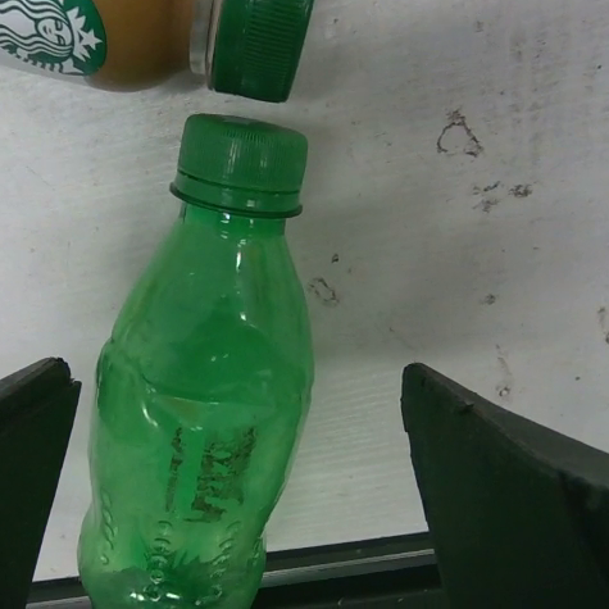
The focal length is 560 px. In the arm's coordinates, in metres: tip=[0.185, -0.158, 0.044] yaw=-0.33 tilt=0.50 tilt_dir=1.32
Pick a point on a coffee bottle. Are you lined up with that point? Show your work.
Coffee bottle: pixel (98, 26)
Where the gripper would land: (234, 371)
Error right in the image ≈ -0.024 m
Error up in the image ≈ 0.082 m
Image right, in the arm's axes = (cos(yaw), sin(yaw)) = (cos(-0.33), sin(-0.33)) = (0.946, -0.324)
Image up, in the arm's axes = (-sin(yaw), cos(yaw)) = (0.324, 0.946)
Move = error right × image right + error up × image up = -0.024 × (0.946, -0.324) + 0.082 × (0.324, 0.946) = (0.004, 0.085) m
Target = tip + move = (0.185, -0.158) + (0.004, 0.085) = (0.189, -0.073) m
Distance to move = √(0.004² + 0.085²) = 0.085 m
Lined up (within 0.02 m)? 0.085 ≥ 0.02, so no
